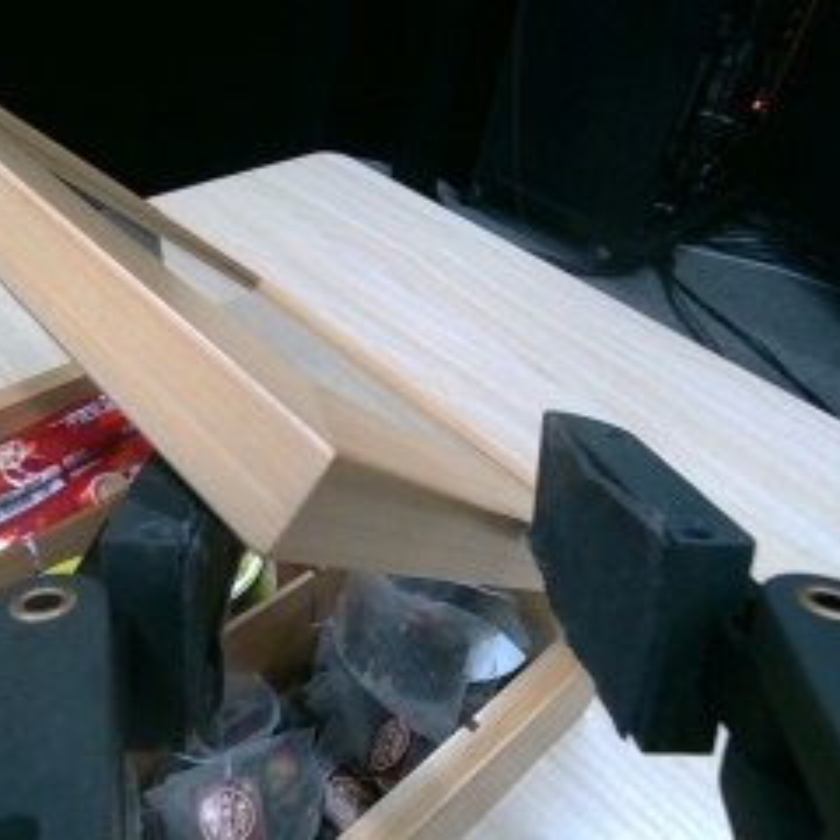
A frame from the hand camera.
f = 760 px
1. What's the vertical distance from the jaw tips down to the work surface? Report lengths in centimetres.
I'd estimate 20.4 cm.
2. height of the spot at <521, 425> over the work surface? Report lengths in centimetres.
It's 0.0 cm up.
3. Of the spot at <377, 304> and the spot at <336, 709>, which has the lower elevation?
The spot at <377, 304> is lower.
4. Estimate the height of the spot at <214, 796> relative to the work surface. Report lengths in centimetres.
It's 5.9 cm up.
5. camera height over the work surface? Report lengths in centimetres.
The camera is at 28.3 cm.
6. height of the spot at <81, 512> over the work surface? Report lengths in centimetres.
It's 7.5 cm up.
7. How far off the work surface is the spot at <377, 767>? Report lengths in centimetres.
Its height is 5.6 cm.
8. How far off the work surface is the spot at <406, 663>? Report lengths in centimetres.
Its height is 6.9 cm.
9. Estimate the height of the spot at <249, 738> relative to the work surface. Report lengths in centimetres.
It's 4.7 cm up.
